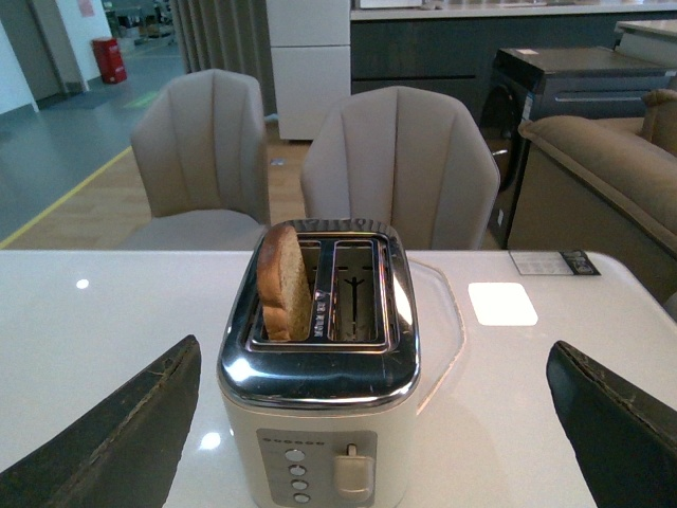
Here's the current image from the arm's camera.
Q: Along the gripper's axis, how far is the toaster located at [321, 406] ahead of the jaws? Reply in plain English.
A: The approach-axis offset between the TCP and the toaster is 111mm.
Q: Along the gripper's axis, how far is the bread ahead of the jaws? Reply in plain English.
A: The approach-axis offset between the TCP and the bread is 207mm.
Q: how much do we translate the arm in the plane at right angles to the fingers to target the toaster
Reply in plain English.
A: Centering the claw on the toaster means moving it 20mm left and 148mm down.
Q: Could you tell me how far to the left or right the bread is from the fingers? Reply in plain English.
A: The lateral shift required before the jaws line up with the bread is 54mm left.
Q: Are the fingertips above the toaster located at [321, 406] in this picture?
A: Yes.
